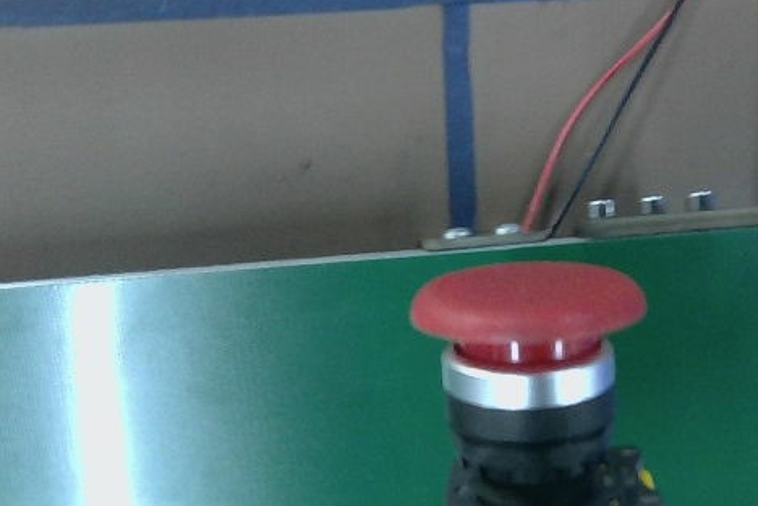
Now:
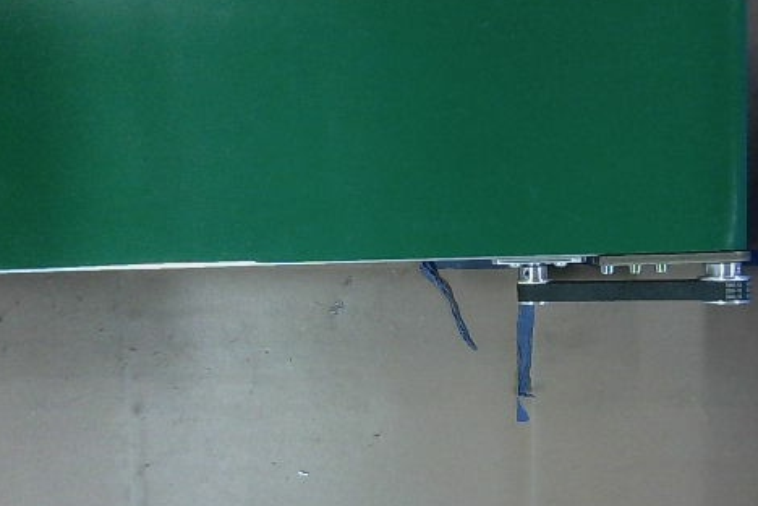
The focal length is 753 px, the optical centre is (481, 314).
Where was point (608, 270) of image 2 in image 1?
out of view
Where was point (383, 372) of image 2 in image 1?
out of view
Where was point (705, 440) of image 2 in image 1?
out of view
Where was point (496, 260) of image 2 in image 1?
out of view
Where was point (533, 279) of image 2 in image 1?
out of view
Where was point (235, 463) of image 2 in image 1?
out of view
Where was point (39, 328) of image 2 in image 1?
out of view
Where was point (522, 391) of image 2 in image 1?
out of view
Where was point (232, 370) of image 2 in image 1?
out of view
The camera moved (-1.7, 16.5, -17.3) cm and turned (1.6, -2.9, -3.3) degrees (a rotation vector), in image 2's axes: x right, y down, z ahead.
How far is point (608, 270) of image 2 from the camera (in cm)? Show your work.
Match in image 1: out of view, so can't triangulate
Depth by eye ≈ 39.6 cm
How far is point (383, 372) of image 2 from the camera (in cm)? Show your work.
Match in image 1: out of view, so can't triangulate
Depth by eye ≈ 47.2 cm
